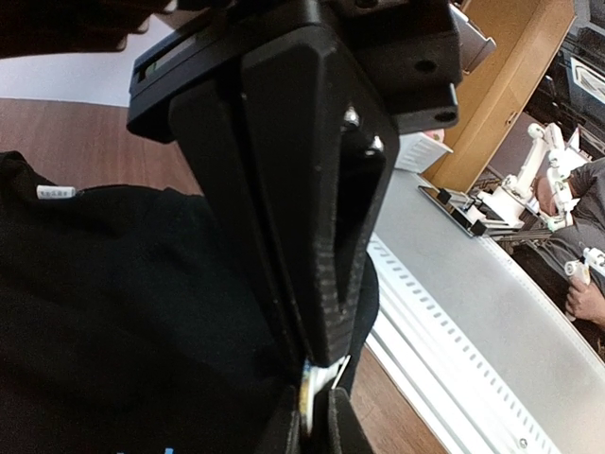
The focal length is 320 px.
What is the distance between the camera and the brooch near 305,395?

79mm, roughly.

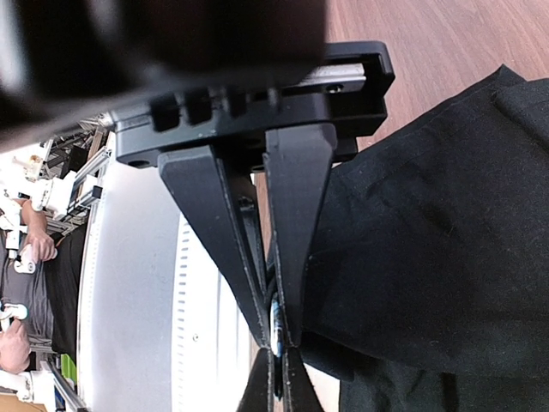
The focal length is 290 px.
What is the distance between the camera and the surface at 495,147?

171mm, roughly.

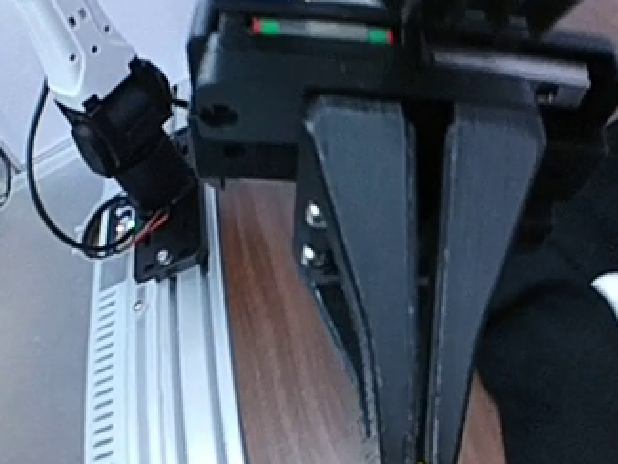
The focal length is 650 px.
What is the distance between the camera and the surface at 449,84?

127mm, roughly.

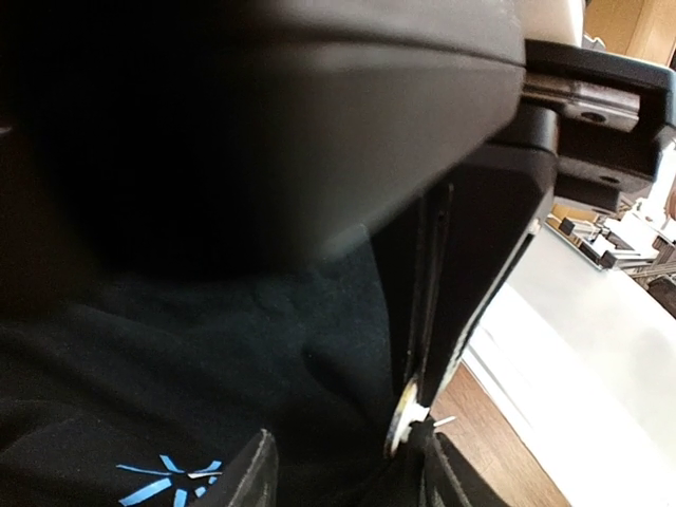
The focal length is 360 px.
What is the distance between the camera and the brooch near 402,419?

98mm, roughly.

